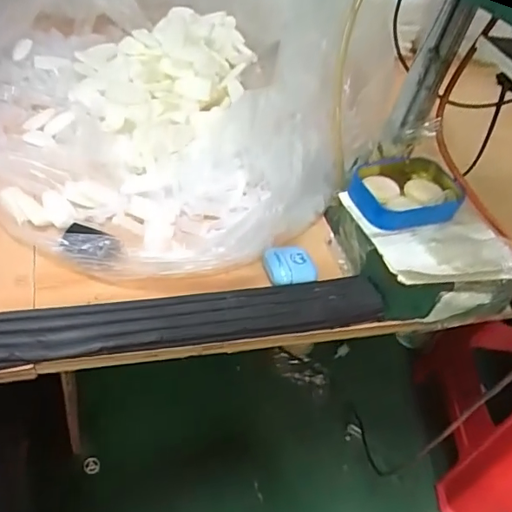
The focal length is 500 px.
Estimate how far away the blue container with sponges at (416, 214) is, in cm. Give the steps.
Opposite edges: (351, 202), (456, 183)
True size ≈ 10.5 cm
Size in pixels = √((456 − 351)² + (202 − 183)²) = 107 px
Distance = focal length × true size / size in pixels = 500 × 10.5 / 107 = 49.1 cm
